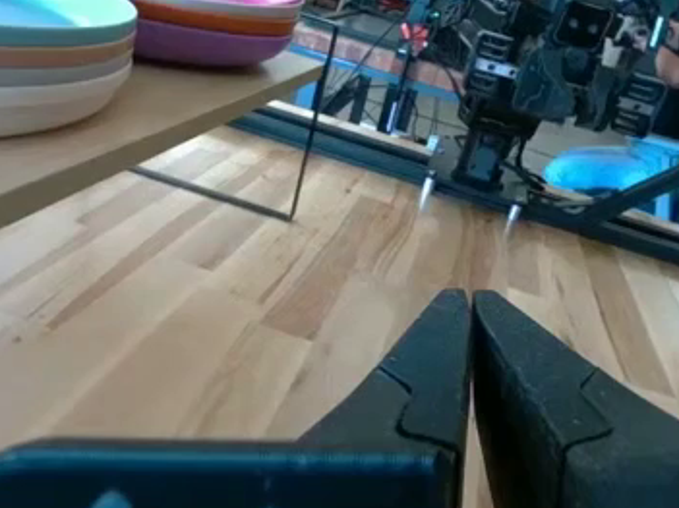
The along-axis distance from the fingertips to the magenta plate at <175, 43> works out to 26.0 cm.
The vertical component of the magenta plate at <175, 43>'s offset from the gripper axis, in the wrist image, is 2.4 cm up.
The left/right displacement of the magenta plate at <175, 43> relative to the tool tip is 14.6 cm to the left.
